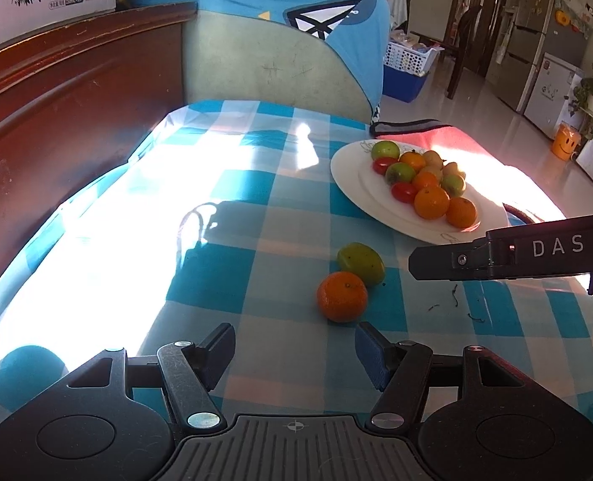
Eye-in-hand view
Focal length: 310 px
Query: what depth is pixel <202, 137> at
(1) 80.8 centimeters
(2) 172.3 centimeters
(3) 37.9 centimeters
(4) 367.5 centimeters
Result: 3
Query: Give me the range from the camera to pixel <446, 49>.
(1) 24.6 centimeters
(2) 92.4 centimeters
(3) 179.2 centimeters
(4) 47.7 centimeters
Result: 3
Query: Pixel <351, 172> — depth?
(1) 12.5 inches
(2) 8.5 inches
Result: 1
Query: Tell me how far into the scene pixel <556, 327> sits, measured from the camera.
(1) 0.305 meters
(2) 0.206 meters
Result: 2
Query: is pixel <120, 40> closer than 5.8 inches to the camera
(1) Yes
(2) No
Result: 2
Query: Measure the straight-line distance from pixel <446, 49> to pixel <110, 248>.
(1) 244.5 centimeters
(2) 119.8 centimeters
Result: 1
